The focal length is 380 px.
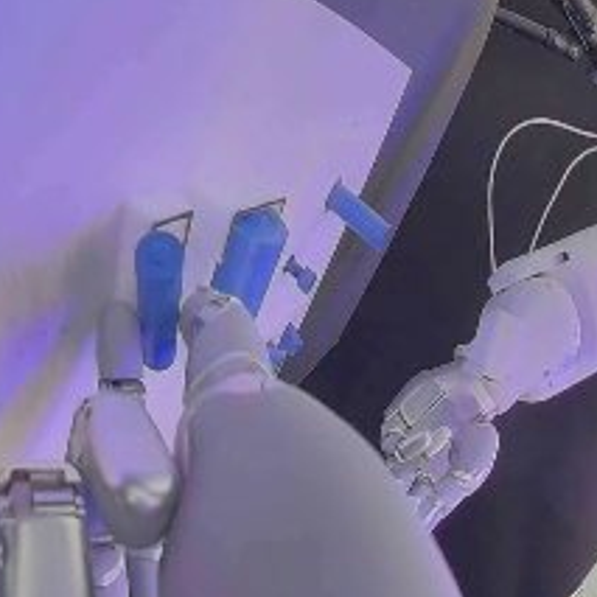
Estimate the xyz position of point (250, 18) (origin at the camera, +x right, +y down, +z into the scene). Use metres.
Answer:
(-0.012, -0.079, 0.123)

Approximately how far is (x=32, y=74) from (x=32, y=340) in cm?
6.4

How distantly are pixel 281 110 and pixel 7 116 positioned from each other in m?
0.122

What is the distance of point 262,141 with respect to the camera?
0.165 metres

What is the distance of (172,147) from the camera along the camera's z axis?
0.119 meters

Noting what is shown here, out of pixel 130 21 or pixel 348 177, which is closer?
pixel 130 21

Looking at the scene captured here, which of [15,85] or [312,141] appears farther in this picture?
[312,141]

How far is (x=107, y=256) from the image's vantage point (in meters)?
0.113

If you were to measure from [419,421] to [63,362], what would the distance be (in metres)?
0.315

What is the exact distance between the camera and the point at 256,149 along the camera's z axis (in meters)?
0.165

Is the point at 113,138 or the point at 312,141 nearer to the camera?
the point at 113,138

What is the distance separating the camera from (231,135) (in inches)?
5.69

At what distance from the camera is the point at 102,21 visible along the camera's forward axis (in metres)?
0.077

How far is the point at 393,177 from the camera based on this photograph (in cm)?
47.3

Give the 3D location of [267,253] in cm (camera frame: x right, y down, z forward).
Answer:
(-1.2, -1.4, 15.0)

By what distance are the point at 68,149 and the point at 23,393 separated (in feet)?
0.218

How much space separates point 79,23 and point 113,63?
0.045 feet

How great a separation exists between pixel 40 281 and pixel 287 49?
4.67 inches

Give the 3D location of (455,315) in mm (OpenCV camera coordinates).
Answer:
(310, 14, 741)

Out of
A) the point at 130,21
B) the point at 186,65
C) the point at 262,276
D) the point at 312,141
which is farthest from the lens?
the point at 312,141

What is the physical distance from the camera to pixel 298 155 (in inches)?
7.95

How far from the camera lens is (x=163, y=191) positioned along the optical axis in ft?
0.408

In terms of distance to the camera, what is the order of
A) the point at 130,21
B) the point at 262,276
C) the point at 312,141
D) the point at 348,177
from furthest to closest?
the point at 348,177 → the point at 312,141 → the point at 262,276 → the point at 130,21
